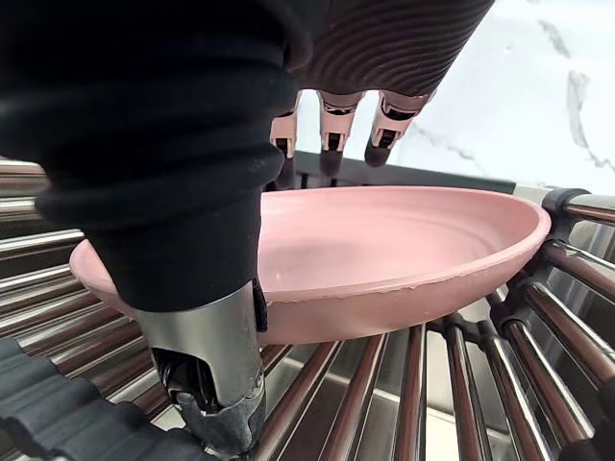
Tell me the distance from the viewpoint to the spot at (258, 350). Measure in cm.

Close to 7.1 cm.

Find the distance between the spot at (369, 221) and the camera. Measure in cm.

It's roughly 23.3 cm from the lens.

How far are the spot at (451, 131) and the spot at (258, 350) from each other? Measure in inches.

approx 15.4 in

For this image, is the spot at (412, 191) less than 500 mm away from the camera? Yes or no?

yes

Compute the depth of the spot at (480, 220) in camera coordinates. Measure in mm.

It's about 167 mm away.

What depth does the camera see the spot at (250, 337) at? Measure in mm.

Around 66 mm.

